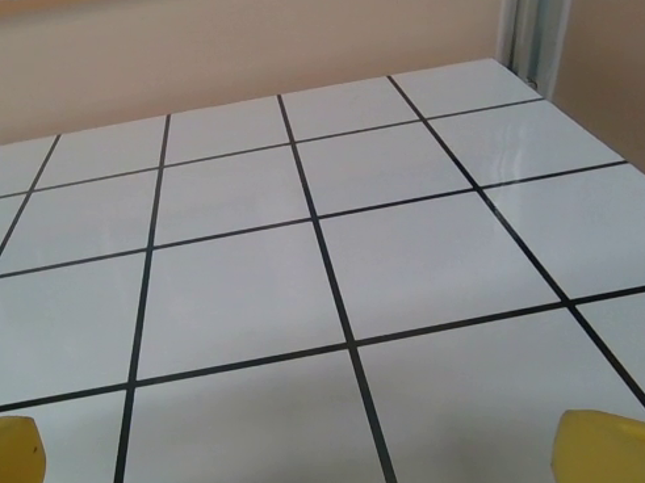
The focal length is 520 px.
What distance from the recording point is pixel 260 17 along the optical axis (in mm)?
443

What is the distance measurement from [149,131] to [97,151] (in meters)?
0.046

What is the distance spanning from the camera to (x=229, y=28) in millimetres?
442

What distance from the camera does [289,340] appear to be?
23.7cm

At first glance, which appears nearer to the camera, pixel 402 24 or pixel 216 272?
pixel 216 272

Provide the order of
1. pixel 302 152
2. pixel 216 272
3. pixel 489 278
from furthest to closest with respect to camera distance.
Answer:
pixel 302 152 → pixel 216 272 → pixel 489 278

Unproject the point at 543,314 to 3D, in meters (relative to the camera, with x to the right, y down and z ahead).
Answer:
(0.098, 0.033, 0.237)

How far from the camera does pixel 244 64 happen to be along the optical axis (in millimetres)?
463

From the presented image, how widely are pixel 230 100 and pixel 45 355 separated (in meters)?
0.304

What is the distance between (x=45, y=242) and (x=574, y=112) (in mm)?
434

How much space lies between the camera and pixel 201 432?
7.98 inches

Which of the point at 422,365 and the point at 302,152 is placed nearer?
the point at 422,365

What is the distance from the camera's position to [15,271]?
0.976 feet

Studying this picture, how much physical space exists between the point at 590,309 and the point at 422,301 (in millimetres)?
73

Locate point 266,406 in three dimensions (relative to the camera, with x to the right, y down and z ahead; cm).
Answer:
(-2.3, 6.8, 21.1)

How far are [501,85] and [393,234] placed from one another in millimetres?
214

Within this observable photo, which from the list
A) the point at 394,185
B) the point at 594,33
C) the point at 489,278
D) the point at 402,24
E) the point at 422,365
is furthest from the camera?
the point at 402,24

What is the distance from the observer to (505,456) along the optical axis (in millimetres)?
187

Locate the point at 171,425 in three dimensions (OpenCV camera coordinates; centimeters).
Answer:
(-6.2, 7.6, 20.6)

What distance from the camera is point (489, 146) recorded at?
0.359m

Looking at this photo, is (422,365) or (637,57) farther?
(637,57)

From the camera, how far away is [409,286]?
0.850 feet

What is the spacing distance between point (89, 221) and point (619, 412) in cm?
30.6
